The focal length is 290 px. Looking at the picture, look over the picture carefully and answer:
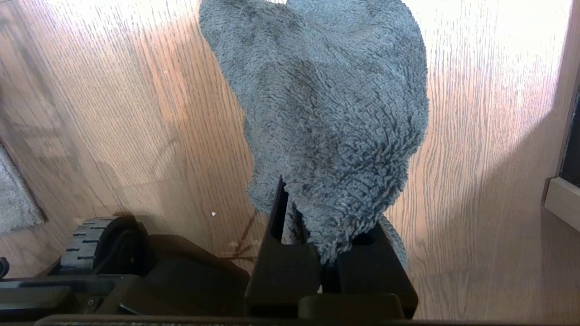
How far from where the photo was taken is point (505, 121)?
1.478 ft

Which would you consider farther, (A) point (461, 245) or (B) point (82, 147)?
(A) point (461, 245)

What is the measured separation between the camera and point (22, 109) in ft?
1.481

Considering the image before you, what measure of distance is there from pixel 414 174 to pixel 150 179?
0.447 m

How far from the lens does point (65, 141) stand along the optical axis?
1.546 ft

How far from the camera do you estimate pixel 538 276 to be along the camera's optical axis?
57.7 centimetres

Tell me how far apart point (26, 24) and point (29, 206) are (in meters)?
0.305

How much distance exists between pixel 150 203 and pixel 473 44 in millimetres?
571

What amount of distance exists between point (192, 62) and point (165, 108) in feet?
0.276

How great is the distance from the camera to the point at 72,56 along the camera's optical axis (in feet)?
1.374

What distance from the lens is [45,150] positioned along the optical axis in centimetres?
47.8

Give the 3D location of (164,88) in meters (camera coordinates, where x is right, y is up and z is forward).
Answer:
(-0.183, 0.106, 0.435)

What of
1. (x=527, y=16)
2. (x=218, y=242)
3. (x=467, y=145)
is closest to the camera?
(x=527, y=16)

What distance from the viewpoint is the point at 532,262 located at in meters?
0.563

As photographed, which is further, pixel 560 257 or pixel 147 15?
pixel 560 257

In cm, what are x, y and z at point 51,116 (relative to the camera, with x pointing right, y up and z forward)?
(-36.9, 6.7, 45.5)

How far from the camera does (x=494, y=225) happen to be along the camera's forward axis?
1.740 ft
